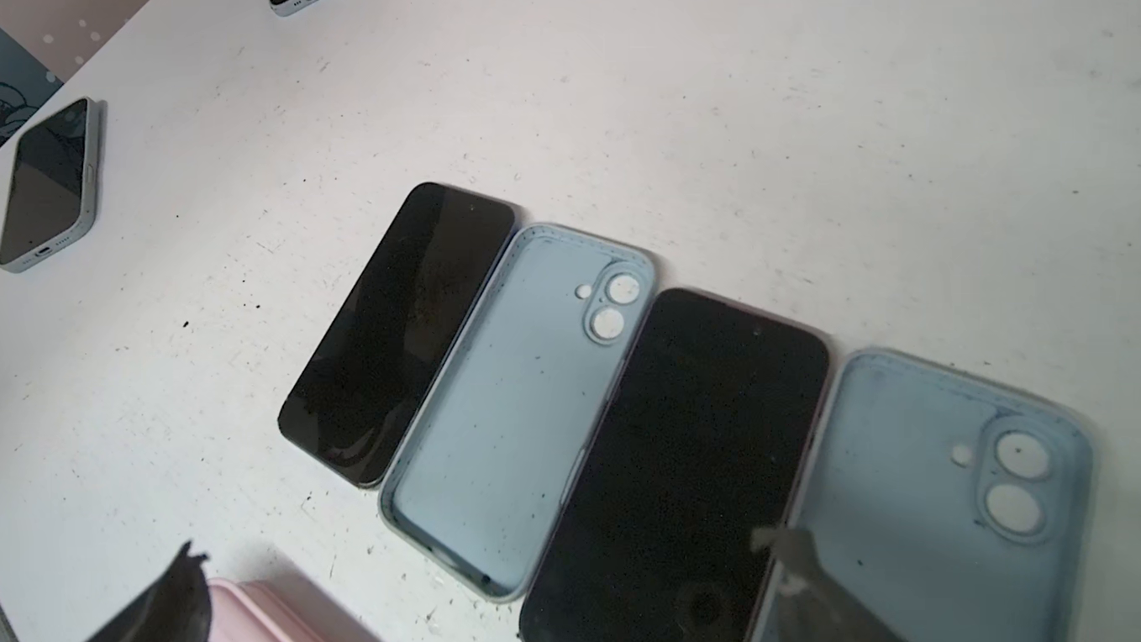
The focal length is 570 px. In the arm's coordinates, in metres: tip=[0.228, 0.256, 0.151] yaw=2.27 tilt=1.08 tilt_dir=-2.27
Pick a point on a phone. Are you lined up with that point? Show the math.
Phone: at (649, 581)
Spot straight below the gripper: (604, 622)
Offset right in the picture ≈ 0.017 m
Offset up in the picture ≈ 0.011 m
Picture right, in the arm's axes = (cos(yaw), sin(yaw)) = (cos(2.27), sin(2.27)) = (-0.644, 0.765)
Picture up, in the arm's axes = (-sin(yaw), cos(yaw)) = (-0.765, -0.644)
Move = offset right · picture right + offset up · picture up = 0.017 · (-0.644, 0.765) + 0.011 · (-0.765, -0.644) = (-0.019, 0.006) m
Target = tip + move = (0.228, 0.256) + (-0.019, 0.006) = (0.209, 0.262) m
Length of the move = √((-0.019)² + 0.006²) = 0.01992 m
Lined up (within 0.02 m)? 0.01992 < 0.02, so yes
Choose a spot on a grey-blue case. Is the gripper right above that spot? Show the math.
Grey-blue case: at (475, 484)
Spot straight below the gripper: (604, 622)
Offset right in the picture ≈ -0.049 m
Offset up in the picture ≈ 0.048 m
Picture right, in the arm's axes = (cos(yaw), sin(yaw)) = (cos(2.27), sin(2.27)) = (-0.644, 0.765)
Picture up, in the arm's axes = (-sin(yaw), cos(yaw)) = (-0.765, -0.644)
Move = offset right · picture right + offset up · picture up = -0.049 · (-0.644, 0.765) + 0.048 · (-0.765, -0.644) = (-0.005, -0.068) m
Target = tip + move = (0.228, 0.256) + (-0.005, -0.068) = (0.223, 0.188) m
Length of the move = √((-0.005)² + (-0.068)²) = 0.068 m
Lined up (within 0.02 m)? 0.068 ≥ 0.02, so no
